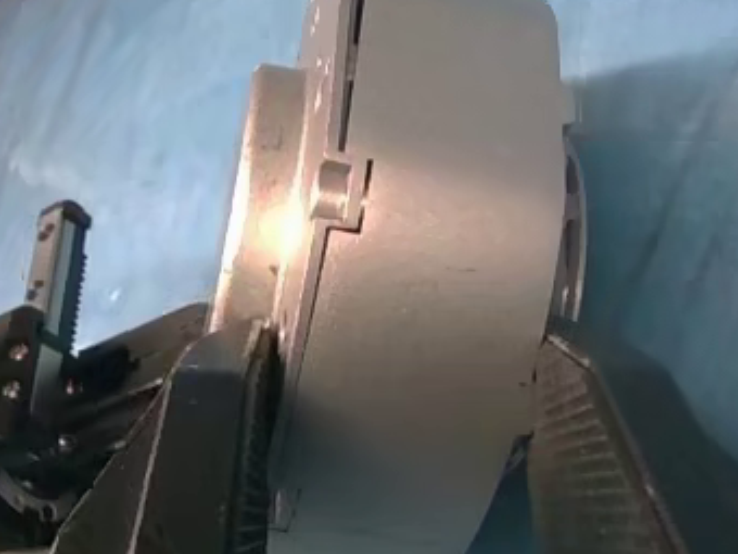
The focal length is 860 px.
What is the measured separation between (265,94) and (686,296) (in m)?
0.07

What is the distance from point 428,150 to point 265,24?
8.93 inches

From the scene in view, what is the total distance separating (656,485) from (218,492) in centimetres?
3.4

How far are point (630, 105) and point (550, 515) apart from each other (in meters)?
0.08

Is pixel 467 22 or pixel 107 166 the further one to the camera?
pixel 107 166

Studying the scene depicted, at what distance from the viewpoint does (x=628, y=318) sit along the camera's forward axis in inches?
5.29

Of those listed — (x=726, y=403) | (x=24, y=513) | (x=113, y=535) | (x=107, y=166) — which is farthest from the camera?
(x=107, y=166)

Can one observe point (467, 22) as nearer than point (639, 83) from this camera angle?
Yes

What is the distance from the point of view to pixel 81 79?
0.52 m

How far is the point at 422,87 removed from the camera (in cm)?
9.8

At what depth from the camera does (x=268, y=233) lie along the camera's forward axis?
0.10 m

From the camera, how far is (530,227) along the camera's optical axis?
93 mm

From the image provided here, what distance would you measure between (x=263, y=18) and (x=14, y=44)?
1.890ft

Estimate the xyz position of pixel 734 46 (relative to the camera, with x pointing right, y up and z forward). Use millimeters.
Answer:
(56, 35, 135)

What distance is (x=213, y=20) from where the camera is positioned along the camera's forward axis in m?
0.35

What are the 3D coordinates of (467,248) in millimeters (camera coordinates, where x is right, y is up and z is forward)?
(10, 3, 93)

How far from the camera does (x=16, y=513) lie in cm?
19.9

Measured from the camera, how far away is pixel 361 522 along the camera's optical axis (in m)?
0.10

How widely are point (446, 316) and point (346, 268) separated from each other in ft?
0.04

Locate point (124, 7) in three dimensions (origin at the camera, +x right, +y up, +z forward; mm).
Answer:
(-143, 158, 488)

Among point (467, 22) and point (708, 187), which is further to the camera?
point (708, 187)

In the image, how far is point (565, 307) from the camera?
102mm

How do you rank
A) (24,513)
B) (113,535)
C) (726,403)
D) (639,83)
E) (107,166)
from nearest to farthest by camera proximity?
(113,535) < (726,403) < (639,83) < (24,513) < (107,166)
